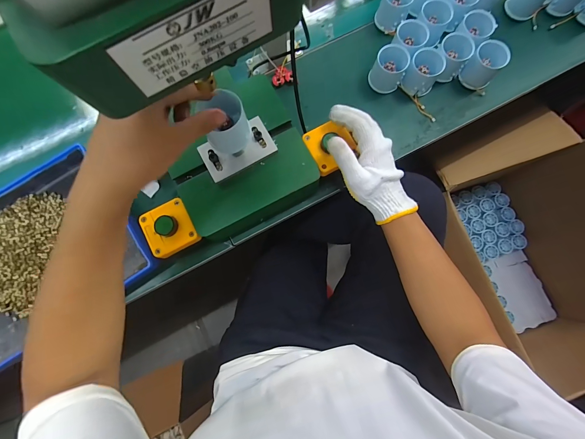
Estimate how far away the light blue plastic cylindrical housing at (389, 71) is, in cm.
46.7
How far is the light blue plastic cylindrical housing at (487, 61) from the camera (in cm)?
47.0
